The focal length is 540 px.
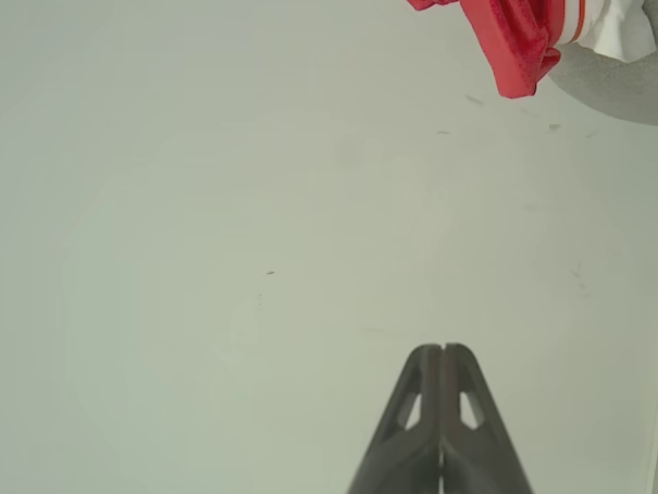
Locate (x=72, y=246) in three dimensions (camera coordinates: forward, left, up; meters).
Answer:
(0.676, 0.280, -0.004)

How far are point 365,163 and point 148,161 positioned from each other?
230mm

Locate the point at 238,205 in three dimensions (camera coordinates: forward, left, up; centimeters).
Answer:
(64.9, 9.6, 4.4)

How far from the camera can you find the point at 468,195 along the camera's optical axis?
61.5cm

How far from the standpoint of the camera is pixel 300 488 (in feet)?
2.44

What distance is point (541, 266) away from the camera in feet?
2.05

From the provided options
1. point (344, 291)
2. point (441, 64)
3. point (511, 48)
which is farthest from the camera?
point (344, 291)

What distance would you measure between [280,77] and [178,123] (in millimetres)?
117

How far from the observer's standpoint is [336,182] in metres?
0.63

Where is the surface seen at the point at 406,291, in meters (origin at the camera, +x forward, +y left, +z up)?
(0.654, -0.093, -0.053)

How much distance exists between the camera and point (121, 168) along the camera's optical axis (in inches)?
25.58

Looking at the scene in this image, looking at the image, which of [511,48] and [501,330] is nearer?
[511,48]

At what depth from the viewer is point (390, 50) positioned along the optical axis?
1.931 feet

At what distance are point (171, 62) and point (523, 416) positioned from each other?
58.9 cm

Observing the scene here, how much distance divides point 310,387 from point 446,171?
0.33m

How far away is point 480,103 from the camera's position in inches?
23.16

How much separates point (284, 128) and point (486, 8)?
14.59 inches

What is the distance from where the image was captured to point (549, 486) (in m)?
0.70

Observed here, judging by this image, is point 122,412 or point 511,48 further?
point 122,412

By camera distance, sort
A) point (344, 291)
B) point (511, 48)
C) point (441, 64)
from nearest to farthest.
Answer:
point (511, 48), point (441, 64), point (344, 291)

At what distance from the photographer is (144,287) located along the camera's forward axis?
26.94 inches

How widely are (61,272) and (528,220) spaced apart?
1.776ft

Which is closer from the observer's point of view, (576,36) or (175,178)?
(576,36)
